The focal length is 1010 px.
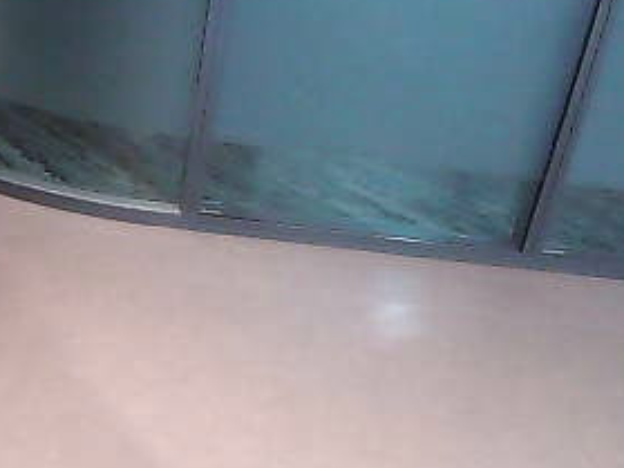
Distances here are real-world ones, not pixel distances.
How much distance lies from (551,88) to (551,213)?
1.082ft

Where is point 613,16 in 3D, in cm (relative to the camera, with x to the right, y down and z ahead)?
(69.8, -50.3, 258.0)

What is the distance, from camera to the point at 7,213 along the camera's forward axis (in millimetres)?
2439

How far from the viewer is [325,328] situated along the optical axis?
85.83 inches

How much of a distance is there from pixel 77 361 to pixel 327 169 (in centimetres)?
101.4

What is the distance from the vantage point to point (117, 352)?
189.3 cm

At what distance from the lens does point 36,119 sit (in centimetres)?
254.8

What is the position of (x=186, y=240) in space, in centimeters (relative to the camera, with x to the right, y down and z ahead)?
(-30.9, 1.5, 251.1)

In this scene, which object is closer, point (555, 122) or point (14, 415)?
point (14, 415)

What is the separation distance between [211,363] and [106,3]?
980 mm

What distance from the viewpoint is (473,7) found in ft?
8.27

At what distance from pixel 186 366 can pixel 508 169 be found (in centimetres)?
116.0

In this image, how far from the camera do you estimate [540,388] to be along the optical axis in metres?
2.11

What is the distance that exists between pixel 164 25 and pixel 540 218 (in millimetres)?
1083

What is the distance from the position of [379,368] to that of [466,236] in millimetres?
804

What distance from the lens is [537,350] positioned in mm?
2295

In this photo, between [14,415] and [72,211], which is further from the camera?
[72,211]

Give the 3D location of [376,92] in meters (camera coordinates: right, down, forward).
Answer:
(0.153, -0.341, 2.569)

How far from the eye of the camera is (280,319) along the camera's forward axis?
7.168 feet

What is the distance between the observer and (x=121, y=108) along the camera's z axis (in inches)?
99.30
